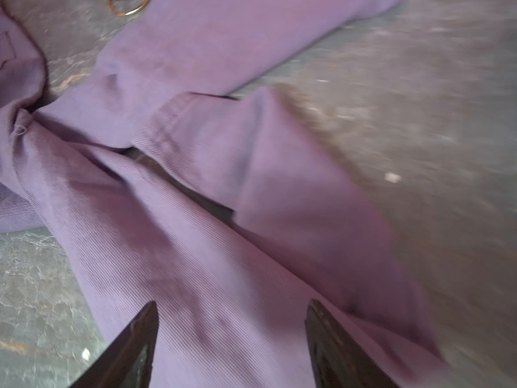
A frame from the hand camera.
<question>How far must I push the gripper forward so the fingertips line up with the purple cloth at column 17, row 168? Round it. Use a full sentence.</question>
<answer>In the pointing direction, the distance still to close between the jaws and the purple cloth at column 17, row 168 is 11 cm.</answer>
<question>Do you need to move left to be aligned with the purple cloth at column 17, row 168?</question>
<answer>Yes.</answer>
